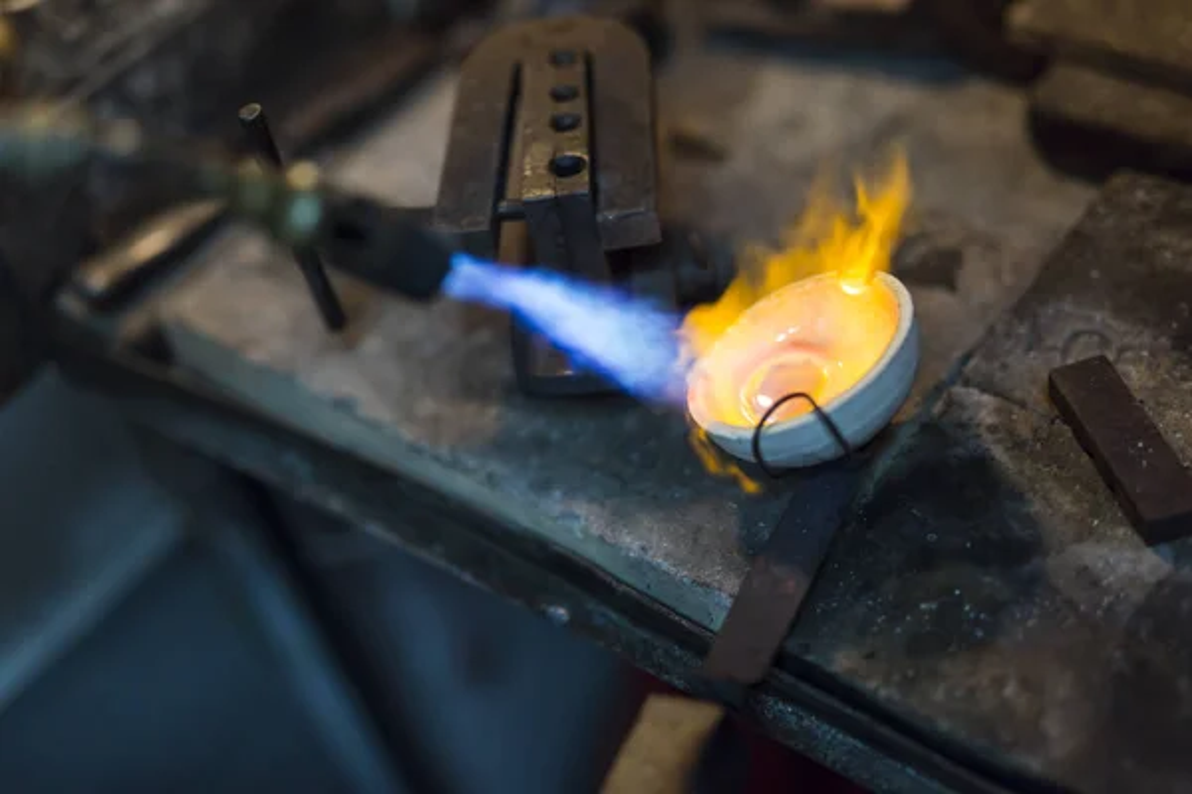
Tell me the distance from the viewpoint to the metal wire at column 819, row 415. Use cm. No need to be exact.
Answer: About 56 cm.
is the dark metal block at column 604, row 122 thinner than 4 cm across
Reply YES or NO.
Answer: NO.
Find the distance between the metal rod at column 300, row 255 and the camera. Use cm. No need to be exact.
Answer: About 64 cm.
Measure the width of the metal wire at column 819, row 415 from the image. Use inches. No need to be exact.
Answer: About 1 in.
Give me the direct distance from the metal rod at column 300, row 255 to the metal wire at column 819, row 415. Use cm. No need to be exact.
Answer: About 19 cm.
